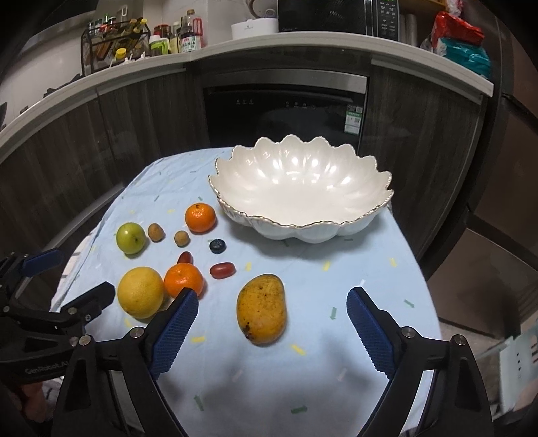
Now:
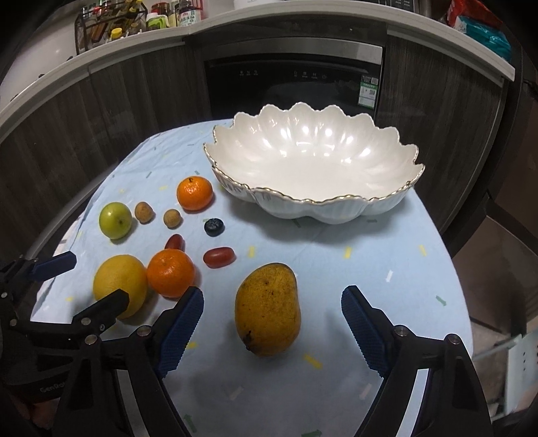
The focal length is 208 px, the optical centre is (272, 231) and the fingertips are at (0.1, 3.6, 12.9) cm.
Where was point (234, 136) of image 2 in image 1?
[233, 168]
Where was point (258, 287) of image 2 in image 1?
[254, 291]
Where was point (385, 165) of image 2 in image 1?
[362, 191]
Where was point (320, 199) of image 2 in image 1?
[301, 224]
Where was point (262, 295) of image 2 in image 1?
[257, 296]
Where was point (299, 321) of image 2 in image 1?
[286, 315]
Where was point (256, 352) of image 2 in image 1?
[253, 339]
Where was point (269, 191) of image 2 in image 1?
[262, 219]
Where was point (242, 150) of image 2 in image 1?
[240, 180]
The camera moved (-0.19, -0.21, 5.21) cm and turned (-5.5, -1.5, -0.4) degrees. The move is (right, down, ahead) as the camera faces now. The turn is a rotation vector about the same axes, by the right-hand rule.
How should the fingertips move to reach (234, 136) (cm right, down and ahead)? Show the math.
Same point in image 1: (233, 168)
Lens distortion: too large to triangulate
Estimated depth ≈ 28.9 cm
Right of the camera ≈ -5.7 cm
Down from the camera ≈ -14.4 cm
Offset = (right, down, depth) − fingertips = (-5.7, -14.4, 28.9) − (0.1, 3.6, 12.9) = (-5.8, -18.0, 16.0) cm
Would closing now pinch that exact spot? no
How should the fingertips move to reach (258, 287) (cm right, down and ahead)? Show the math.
Same point in image 1: (254, 291)
Lens distortion: small
Corrected for the turn = (254, 291) rotated by (5.5, 1.5, 0.4) degrees = (259, 270)
Disparity in y = 270 − 287 = -17 px
Pixels from centre = 270 − 231 = 39 px
Depth = (focal length × move down − pixels from centre × move ahead) ÷ disparity = (208 × (-0.21) − 39 × 5.21) ÷ (-17) = (-43.68 − 203.19) ÷ (-17) = -246.87 ÷ (-17) = 14.5 cm
Right of the camera = (x − centre x) × depth ÷ focal length = (258 − 272) × 14.5 ÷ 208 = -1.0 cm
Down from the camera = (y − centre y) × depth ÷ focal length = (287 − 231) × 14.5 ÷ 208 = 3.9 cm
Offset = (right, down, depth) − fingertips = (-1.0, 3.9, 14.5) − (0.1, 3.6, 12.9) = (-1.1, 0.3, 1.6) cm
Would closing now pinch that exact spot? maybe
